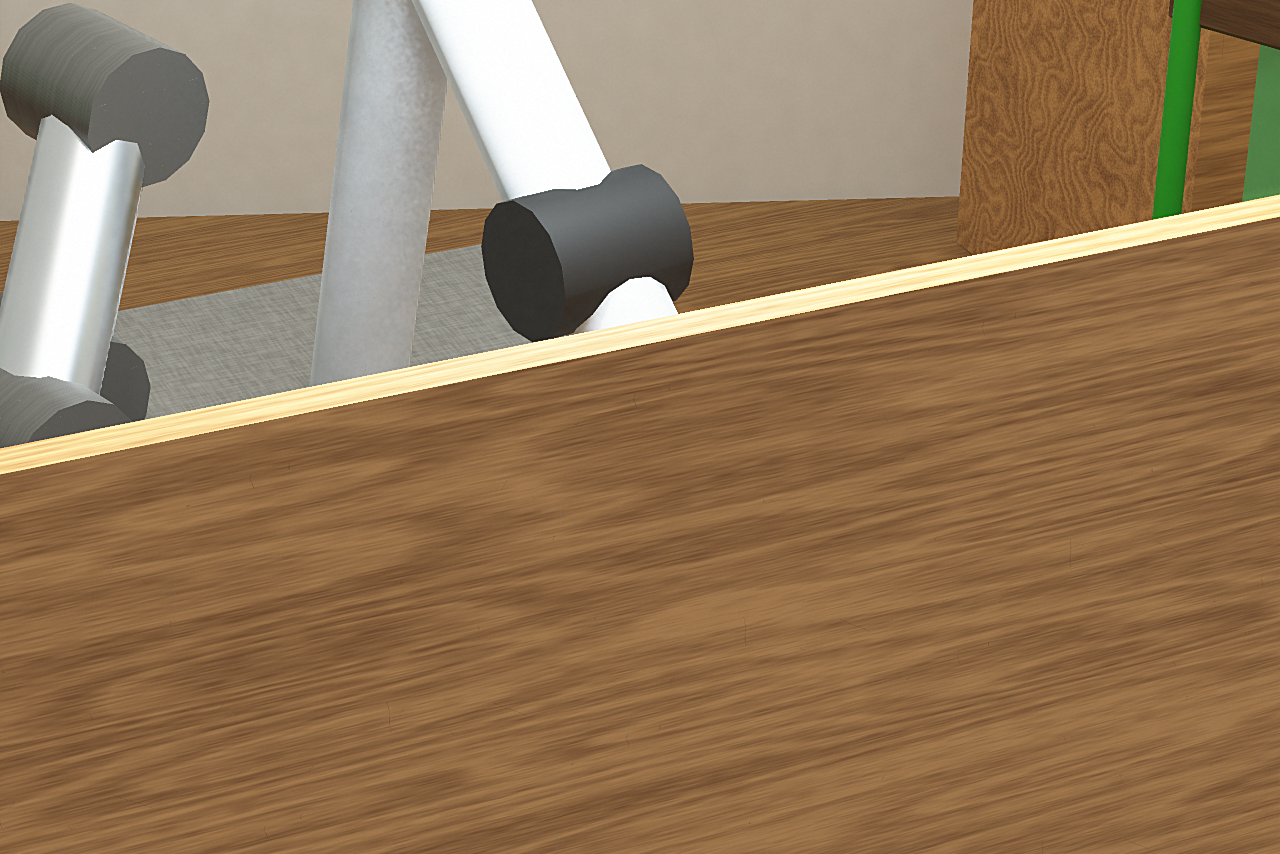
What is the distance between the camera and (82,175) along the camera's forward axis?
6.613 ft

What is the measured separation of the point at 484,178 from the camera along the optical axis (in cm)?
444.2

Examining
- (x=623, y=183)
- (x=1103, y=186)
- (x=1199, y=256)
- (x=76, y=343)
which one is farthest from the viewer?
(x=1103, y=186)

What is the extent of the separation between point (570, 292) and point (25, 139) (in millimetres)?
2650

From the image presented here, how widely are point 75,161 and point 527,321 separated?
0.333 metres

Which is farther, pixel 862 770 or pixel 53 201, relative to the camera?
pixel 53 201

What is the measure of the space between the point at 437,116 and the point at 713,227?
2405 millimetres

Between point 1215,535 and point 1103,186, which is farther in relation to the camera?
point 1103,186

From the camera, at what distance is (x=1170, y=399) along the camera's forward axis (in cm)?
154.3

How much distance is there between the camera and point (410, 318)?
6.973 ft

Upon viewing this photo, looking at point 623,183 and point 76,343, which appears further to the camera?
point 76,343

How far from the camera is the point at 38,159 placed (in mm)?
2033

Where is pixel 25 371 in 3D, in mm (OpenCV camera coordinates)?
(-360, -32, 1970)

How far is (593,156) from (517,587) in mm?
501

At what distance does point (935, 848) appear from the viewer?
160.4cm

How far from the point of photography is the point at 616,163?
4.452 metres

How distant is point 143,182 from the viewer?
2.057 metres

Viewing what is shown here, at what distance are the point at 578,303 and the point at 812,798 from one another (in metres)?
0.385

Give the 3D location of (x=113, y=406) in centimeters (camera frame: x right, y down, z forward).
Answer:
(-30.7, -1.2, 196.0)

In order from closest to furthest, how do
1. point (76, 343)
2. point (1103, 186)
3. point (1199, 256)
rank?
point (1199, 256) < point (76, 343) < point (1103, 186)

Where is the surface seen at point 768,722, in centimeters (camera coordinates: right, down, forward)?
(5.8, 13.4, 152.1)

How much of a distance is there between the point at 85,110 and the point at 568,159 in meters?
0.331

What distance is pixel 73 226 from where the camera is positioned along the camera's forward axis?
6.574ft
